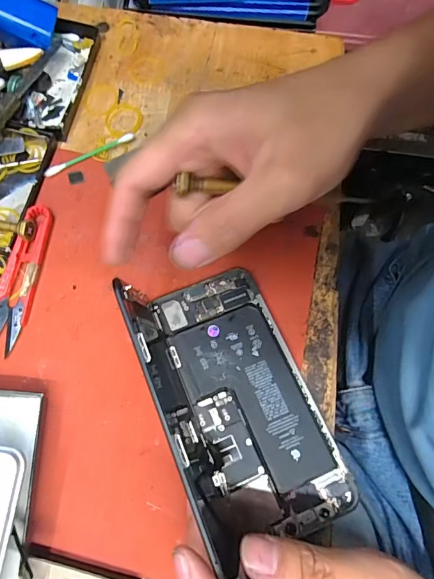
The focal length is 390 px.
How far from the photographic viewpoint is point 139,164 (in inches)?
7.19

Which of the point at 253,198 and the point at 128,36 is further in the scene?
the point at 128,36

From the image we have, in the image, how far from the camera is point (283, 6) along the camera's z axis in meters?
0.351

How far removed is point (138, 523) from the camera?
225 mm

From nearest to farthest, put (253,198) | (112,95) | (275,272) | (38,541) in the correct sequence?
(253,198) < (38,541) < (275,272) < (112,95)

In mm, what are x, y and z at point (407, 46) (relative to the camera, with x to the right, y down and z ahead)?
(93, -122, 211)

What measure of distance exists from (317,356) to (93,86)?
268 mm

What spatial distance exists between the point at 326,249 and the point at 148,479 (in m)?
0.195

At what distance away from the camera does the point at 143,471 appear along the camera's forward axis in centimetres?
23.4

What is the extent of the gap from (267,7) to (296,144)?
0.837 feet

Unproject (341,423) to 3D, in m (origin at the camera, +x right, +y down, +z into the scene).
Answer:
(0.115, 0.127, 0.395)

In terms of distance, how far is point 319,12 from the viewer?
360mm

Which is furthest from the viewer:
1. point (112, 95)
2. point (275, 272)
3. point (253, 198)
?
point (112, 95)

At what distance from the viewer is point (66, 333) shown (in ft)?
0.813

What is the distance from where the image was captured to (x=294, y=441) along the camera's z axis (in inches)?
9.59

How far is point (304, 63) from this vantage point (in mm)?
346

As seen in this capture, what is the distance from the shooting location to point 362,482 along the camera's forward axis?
37.9 centimetres

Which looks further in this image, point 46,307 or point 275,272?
point 275,272

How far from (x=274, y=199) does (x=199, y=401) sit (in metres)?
0.131

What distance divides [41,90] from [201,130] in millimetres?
199

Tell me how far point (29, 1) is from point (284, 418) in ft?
1.126

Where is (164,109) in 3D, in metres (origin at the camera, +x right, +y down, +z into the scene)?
(-0.043, -0.146, 0.313)

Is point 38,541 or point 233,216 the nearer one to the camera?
point 233,216
